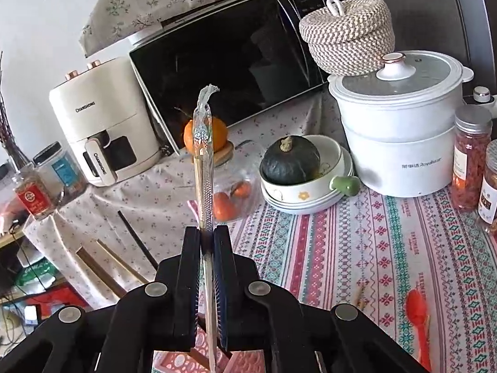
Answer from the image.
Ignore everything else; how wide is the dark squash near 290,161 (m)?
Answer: 0.100 meters
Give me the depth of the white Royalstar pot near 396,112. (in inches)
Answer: 11.6 inches
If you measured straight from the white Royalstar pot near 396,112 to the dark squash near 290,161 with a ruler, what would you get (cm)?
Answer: 18.8 centimeters
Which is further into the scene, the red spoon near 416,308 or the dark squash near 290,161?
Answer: the dark squash
